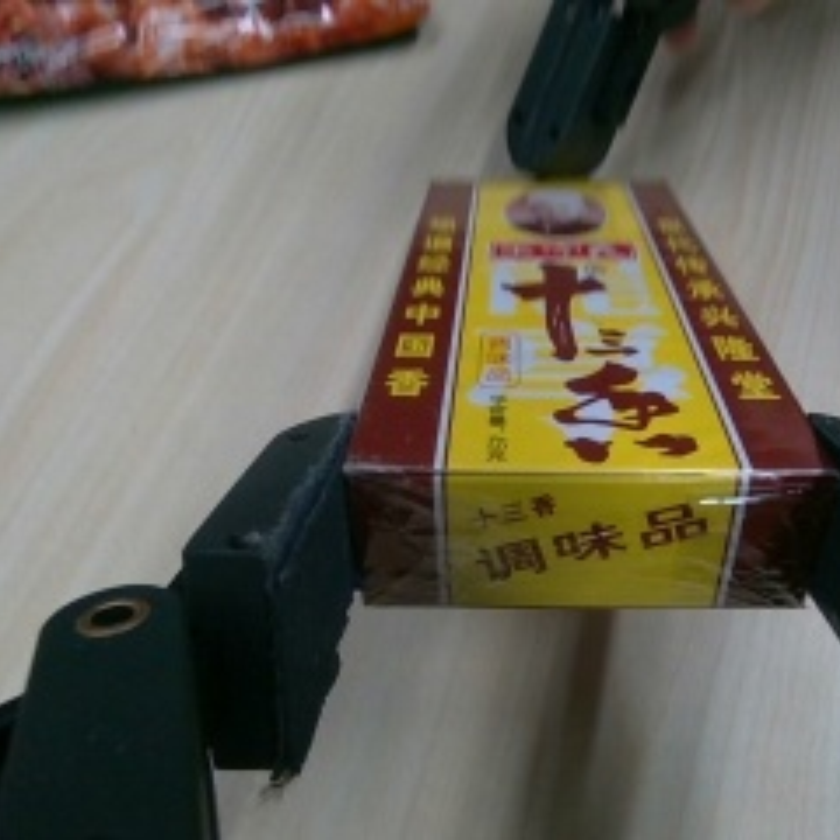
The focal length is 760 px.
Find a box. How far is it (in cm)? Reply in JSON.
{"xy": [589, 467], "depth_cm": 8.4}
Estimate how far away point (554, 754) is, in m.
0.142
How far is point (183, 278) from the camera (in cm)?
20.0
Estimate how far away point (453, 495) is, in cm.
8.4
